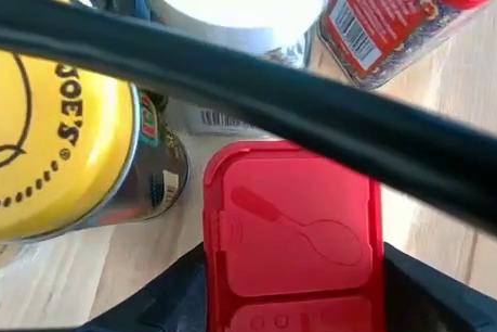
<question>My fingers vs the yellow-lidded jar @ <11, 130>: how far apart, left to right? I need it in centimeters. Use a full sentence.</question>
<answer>Seen from the wrist camera, the yellow-lidded jar @ <11, 130> is offset from the fingertips by 5.1 cm left.</answer>
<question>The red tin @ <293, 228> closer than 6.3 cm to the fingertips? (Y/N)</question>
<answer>Y</answer>
